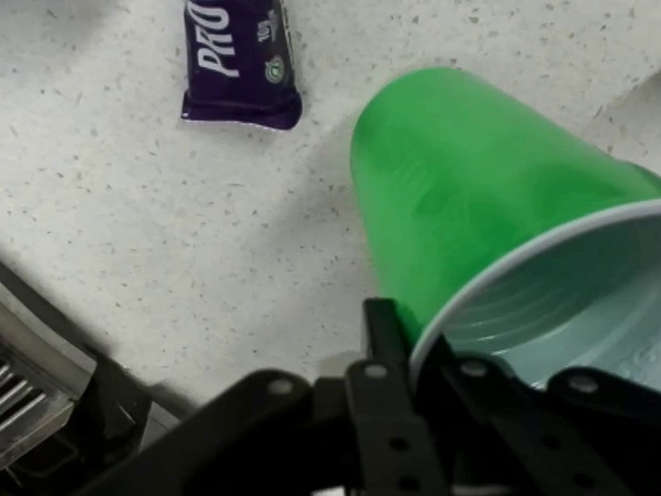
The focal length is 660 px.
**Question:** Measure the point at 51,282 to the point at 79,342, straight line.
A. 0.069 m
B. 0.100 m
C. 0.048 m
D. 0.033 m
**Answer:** D

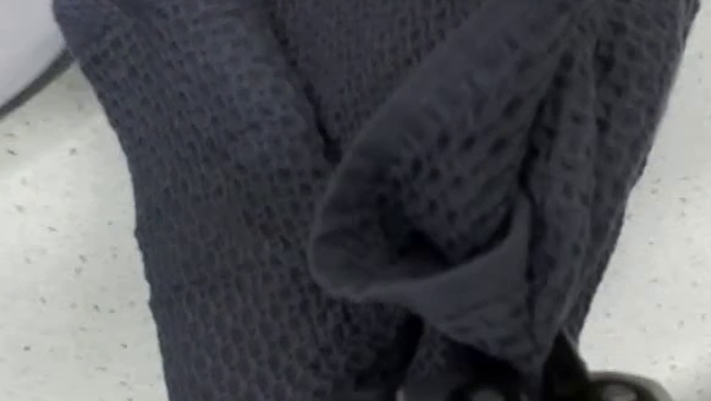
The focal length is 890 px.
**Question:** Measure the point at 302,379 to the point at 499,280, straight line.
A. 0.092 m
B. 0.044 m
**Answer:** B

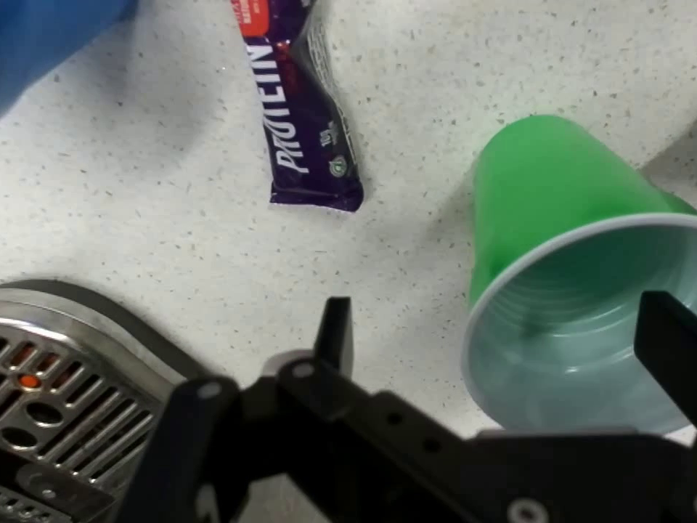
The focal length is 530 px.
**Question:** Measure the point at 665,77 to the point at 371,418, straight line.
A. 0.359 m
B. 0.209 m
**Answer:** B

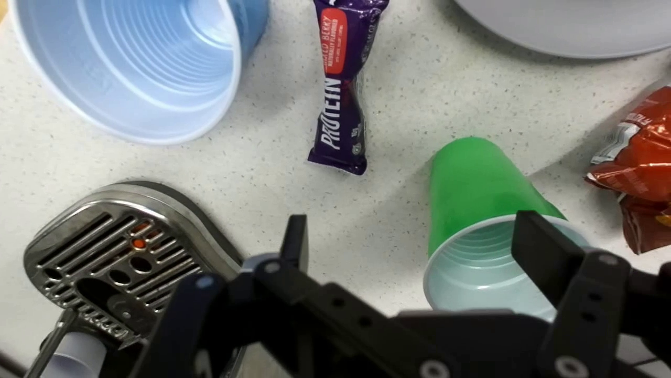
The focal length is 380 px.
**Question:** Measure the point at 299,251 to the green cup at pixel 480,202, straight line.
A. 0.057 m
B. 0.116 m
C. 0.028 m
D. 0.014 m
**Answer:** B

